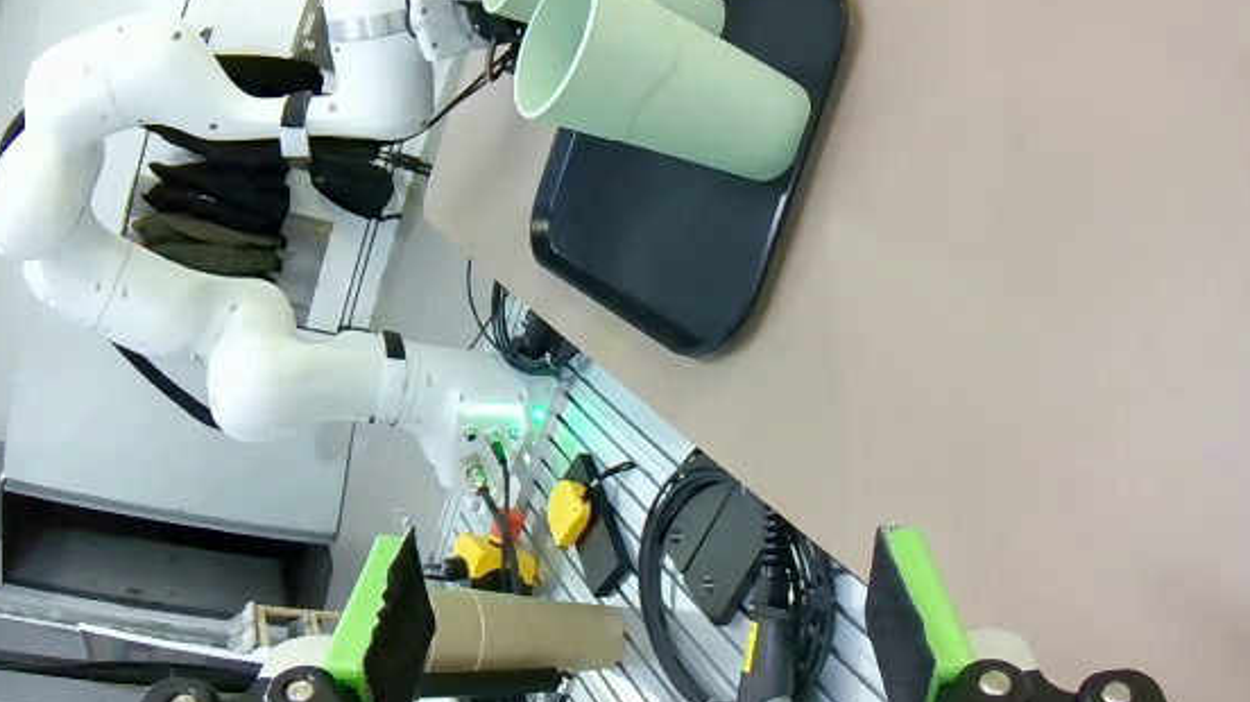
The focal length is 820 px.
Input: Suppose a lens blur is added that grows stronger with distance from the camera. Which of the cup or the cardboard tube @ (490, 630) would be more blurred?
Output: the cardboard tube
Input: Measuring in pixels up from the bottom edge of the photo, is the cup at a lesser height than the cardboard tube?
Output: no
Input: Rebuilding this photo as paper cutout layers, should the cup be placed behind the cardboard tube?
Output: no
